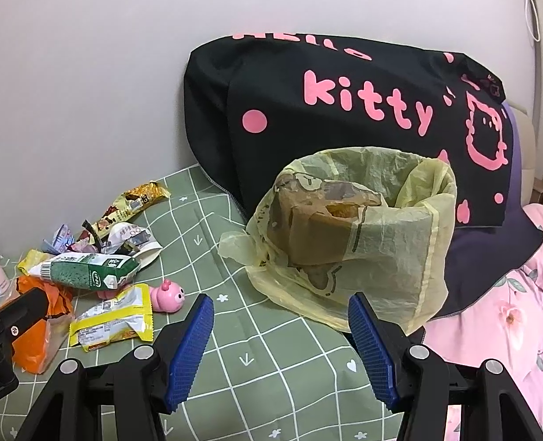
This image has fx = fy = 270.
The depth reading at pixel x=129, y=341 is 24.6 cm.
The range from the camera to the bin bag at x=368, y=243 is 21.5 cm.
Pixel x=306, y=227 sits 24.6 cm from the camera.
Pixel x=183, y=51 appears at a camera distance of 38.3 cm.
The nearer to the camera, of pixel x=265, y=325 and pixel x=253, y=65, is pixel x=265, y=325.
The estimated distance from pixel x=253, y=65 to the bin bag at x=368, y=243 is 32.7 cm.
